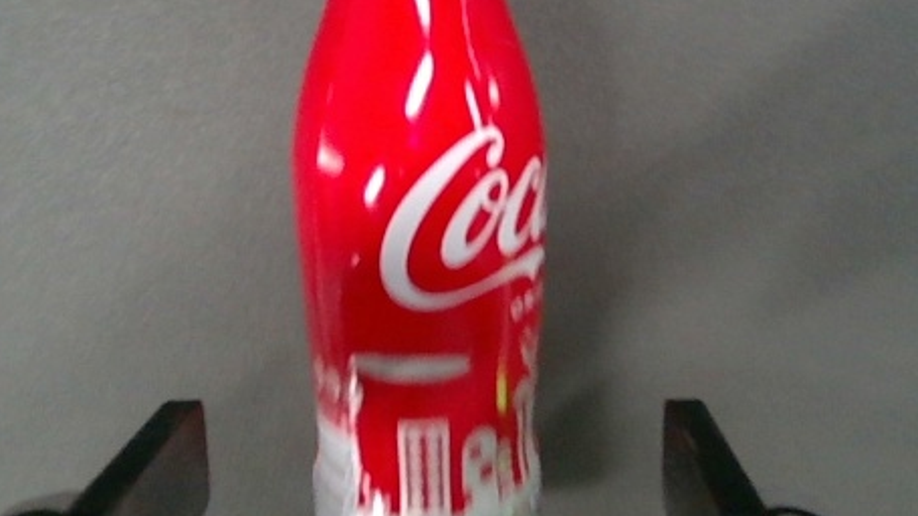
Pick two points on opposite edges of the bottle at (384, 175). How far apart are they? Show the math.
Actual size ≈ 4.4 cm
Endpoints: (295, 175), (543, 175)
Size in pixels = 543 − 295 = 248 px
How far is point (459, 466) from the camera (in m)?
0.138
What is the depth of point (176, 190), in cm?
18.7
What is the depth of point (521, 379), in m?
0.145
